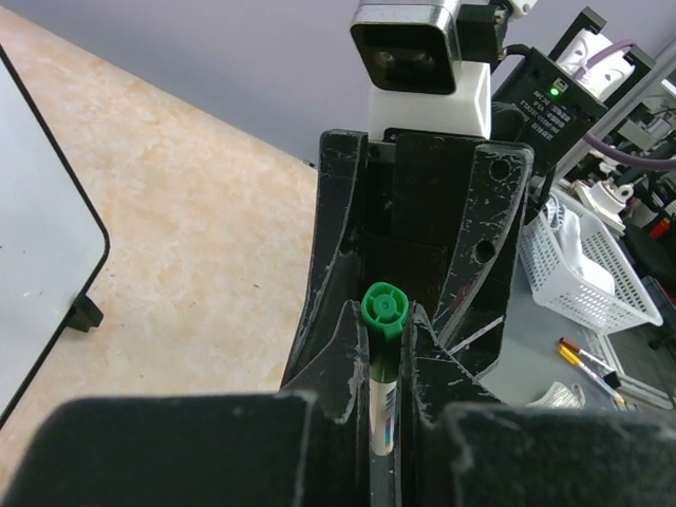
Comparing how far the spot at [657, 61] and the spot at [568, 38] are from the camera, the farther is the spot at [657, 61].
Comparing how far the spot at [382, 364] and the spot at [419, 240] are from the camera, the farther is the spot at [419, 240].
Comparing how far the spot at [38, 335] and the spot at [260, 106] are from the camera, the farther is the spot at [260, 106].
